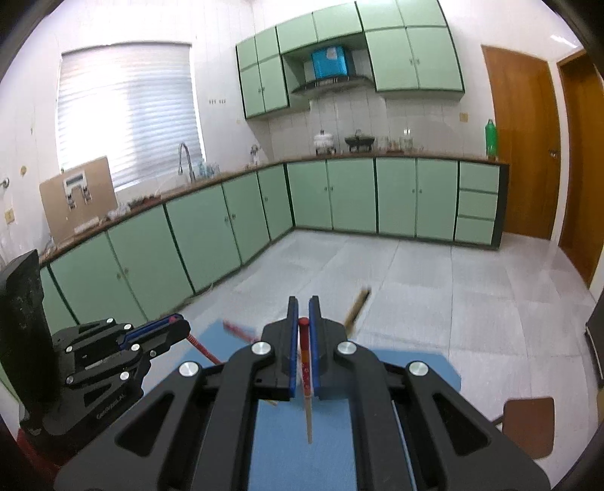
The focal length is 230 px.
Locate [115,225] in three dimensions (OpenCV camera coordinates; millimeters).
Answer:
(-1082, -127, 1011)

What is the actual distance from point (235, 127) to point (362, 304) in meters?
2.584

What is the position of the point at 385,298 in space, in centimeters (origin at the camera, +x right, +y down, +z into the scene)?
(51.6, 32.1, 134.9)

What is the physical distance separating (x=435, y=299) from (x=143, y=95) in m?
2.751

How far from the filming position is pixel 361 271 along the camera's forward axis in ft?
5.460

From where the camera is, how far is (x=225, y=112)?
2135mm

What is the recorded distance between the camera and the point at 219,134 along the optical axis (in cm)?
213.9

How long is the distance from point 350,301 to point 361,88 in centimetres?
209.4

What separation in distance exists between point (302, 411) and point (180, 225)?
1.413 metres

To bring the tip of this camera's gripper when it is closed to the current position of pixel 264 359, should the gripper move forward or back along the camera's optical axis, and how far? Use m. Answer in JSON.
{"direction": "back", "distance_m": 0.057}

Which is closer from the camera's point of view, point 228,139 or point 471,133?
point 471,133

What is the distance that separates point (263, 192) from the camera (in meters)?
2.081

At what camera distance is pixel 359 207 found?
2.096 m

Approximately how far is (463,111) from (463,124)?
133 millimetres

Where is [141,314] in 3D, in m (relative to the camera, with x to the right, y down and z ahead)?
(-1.048, 0.435, 1.194)

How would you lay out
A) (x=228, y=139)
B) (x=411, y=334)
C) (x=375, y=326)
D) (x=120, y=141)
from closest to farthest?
(x=411, y=334), (x=375, y=326), (x=120, y=141), (x=228, y=139)

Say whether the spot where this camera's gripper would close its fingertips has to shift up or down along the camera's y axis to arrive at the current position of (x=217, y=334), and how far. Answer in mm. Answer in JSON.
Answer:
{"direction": "down", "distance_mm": 196}

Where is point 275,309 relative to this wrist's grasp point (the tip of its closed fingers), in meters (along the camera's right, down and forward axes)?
(-0.172, 0.353, 1.289)

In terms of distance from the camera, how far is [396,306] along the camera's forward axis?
1271 mm

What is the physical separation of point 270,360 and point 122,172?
2.055 meters

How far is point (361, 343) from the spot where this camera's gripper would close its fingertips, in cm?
108.9

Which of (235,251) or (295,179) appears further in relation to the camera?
(295,179)

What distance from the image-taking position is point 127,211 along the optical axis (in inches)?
43.36

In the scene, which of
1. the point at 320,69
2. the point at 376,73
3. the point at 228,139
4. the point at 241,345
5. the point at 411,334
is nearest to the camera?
the point at 241,345

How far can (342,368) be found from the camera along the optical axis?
72 mm

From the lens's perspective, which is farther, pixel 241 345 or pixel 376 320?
pixel 376 320

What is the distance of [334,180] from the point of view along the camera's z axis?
2.103 metres
